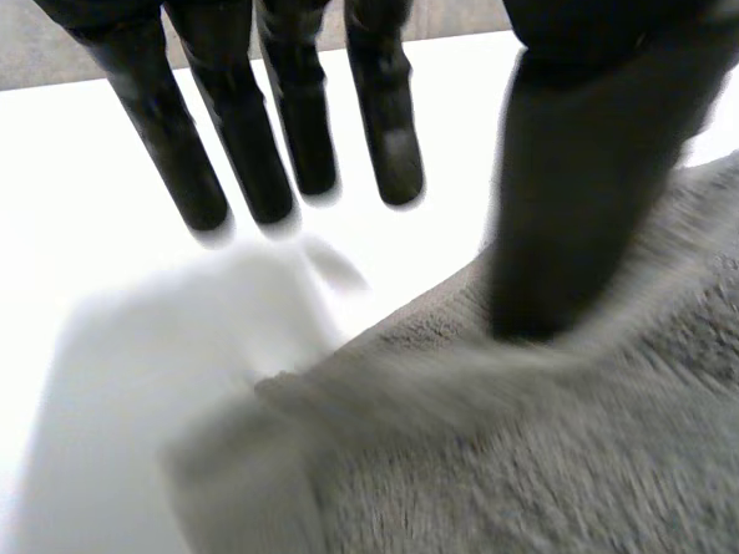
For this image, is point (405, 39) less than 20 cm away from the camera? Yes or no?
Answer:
no
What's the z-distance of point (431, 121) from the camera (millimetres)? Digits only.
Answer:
357
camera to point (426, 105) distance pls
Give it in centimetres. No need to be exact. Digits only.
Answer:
39
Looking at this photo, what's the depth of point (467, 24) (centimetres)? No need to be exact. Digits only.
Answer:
60
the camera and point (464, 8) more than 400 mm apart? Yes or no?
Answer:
yes
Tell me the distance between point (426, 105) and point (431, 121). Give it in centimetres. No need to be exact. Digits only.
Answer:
4
